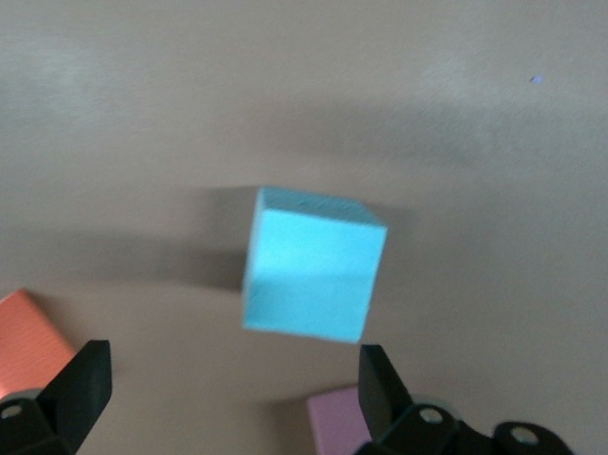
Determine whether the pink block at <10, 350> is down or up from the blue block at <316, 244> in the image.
Down
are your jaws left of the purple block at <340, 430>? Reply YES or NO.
YES
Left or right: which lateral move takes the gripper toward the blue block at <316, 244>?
Right
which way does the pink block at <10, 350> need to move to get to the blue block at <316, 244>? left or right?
Right
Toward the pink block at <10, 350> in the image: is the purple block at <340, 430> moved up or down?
Up
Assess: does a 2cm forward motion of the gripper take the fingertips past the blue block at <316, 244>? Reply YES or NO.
NO
